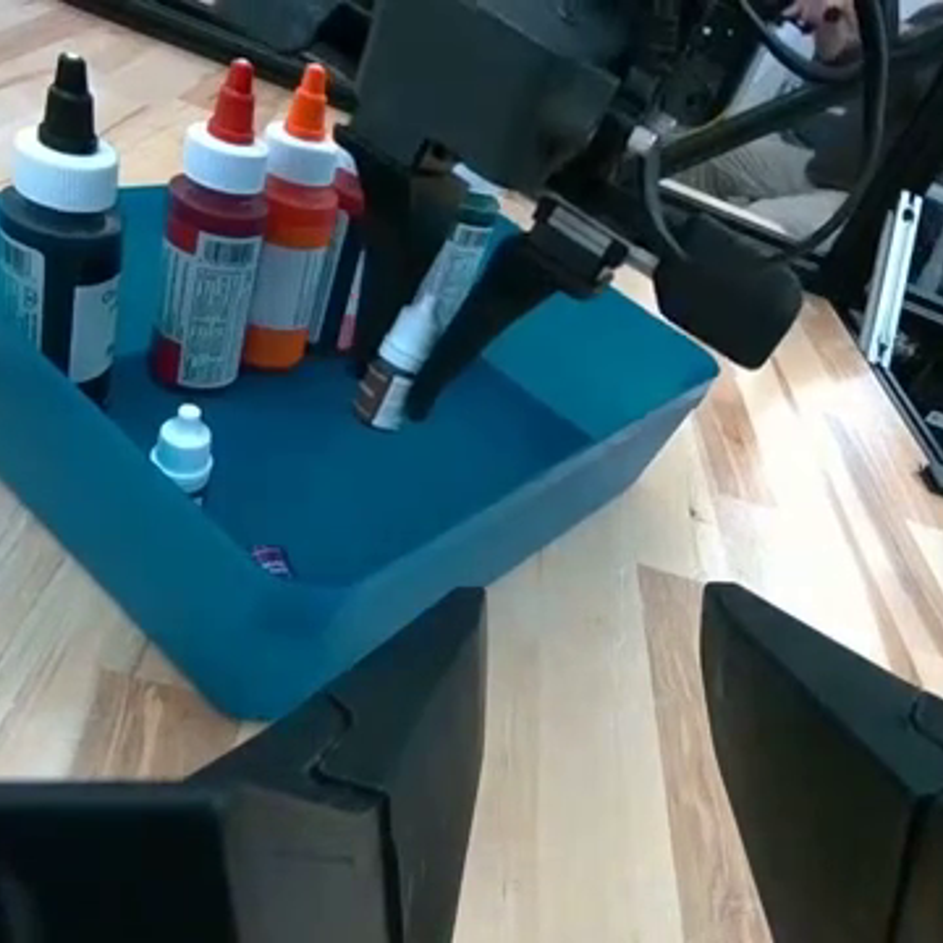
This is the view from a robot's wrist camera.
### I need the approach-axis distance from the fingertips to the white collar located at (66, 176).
159mm

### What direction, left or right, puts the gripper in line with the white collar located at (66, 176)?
left

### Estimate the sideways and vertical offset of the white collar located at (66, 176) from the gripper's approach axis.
142mm left and 55mm up

